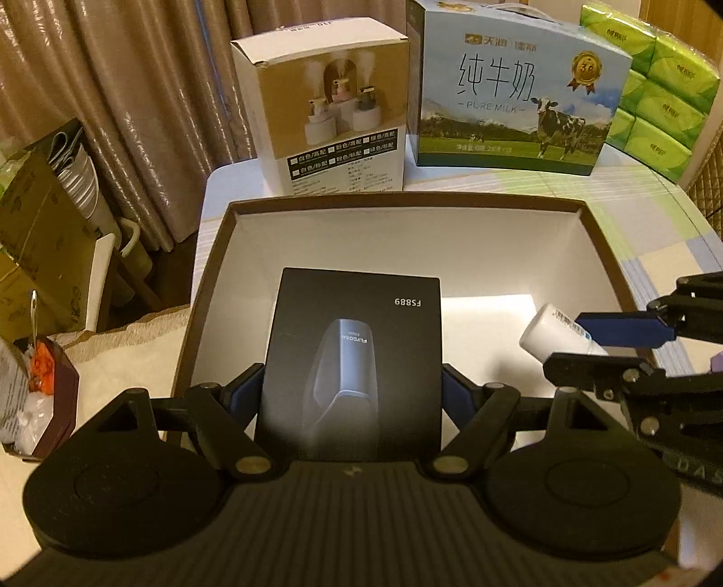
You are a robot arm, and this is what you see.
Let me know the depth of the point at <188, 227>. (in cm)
Maybe 134.3 cm.
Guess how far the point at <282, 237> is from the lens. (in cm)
Roughly 21.7 cm.
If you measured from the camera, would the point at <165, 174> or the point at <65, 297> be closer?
It looks like the point at <65, 297> is nearer.
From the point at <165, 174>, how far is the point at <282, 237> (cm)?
~121.0 cm
